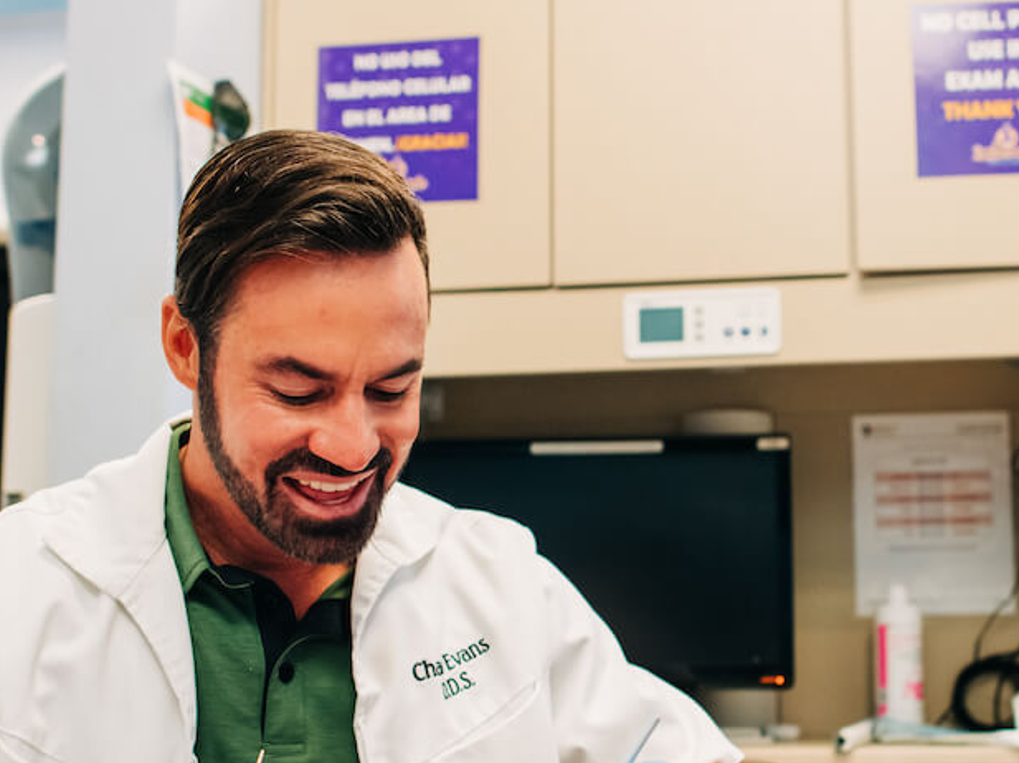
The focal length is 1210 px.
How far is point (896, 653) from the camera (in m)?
1.979
